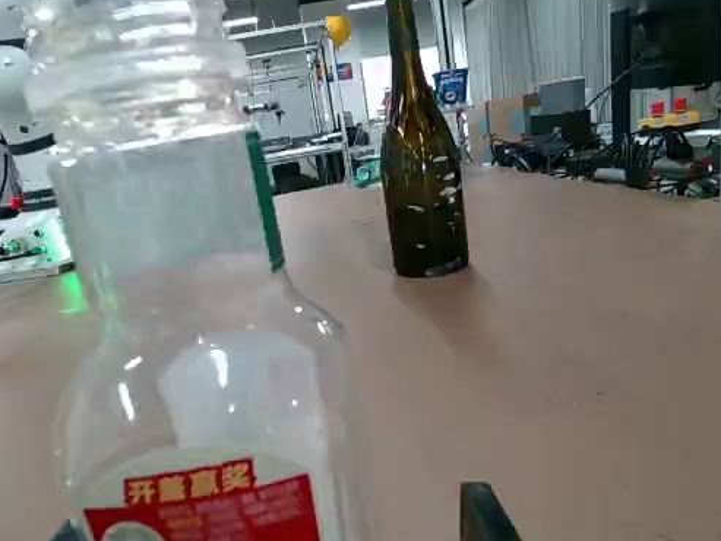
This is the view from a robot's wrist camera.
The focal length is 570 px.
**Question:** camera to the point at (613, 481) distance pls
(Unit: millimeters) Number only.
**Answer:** 258

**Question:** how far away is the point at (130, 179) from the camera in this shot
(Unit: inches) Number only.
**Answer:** 3.9

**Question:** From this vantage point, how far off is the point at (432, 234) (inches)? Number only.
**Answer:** 24.0

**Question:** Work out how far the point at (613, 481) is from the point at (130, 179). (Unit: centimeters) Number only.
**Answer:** 24.9

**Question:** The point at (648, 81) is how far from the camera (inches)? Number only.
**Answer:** 53.7

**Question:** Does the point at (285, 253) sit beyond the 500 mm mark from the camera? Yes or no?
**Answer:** yes

